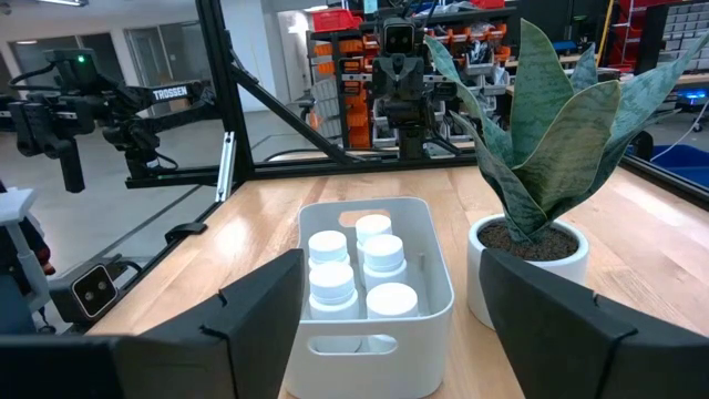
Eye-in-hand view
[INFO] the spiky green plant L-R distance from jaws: 114 millimeters right
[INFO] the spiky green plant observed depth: 232 millimeters
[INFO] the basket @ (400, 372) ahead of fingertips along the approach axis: 85 millimeters
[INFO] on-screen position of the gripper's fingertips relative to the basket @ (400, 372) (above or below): above
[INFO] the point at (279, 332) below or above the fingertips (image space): below
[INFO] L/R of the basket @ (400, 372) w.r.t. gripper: right
